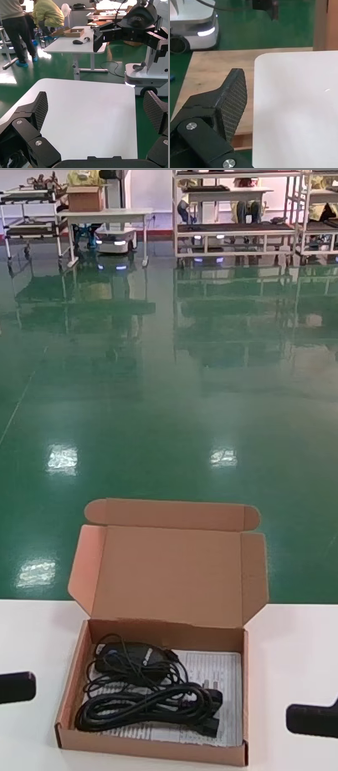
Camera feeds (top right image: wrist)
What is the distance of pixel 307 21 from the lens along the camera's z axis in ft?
8.609

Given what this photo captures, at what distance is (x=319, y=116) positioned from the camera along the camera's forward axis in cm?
63.7

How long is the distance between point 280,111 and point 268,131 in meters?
0.065

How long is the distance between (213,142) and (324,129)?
539mm

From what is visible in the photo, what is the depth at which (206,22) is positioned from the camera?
2.242m

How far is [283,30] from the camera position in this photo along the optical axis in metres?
2.533

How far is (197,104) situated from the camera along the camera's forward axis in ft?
0.402

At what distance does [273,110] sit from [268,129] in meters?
0.059

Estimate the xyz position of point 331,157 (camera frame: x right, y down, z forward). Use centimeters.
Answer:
(15.1, 14.3, 54.7)

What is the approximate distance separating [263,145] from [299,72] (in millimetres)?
263

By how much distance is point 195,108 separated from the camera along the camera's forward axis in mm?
120

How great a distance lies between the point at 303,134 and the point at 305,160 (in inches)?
2.58

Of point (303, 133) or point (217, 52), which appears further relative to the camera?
point (217, 52)

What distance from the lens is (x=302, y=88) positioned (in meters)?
0.722

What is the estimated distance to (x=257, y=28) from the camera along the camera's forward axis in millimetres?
2609

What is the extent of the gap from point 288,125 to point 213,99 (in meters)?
0.521

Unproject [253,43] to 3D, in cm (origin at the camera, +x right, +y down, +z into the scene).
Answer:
(0.4, -33.2, 239.8)

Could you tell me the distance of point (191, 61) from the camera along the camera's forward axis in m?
1.958

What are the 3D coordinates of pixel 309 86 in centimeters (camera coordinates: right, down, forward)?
(14.1, 0.7, 72.5)
